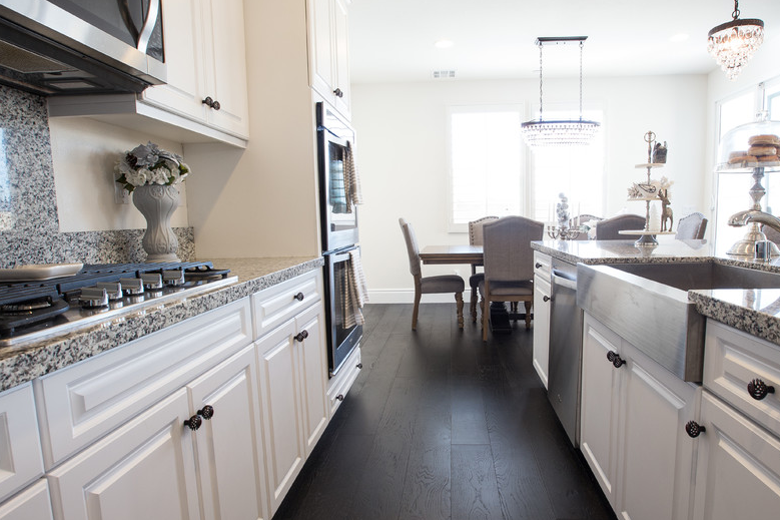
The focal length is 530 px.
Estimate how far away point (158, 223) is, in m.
1.882
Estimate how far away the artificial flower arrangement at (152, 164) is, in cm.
184.4
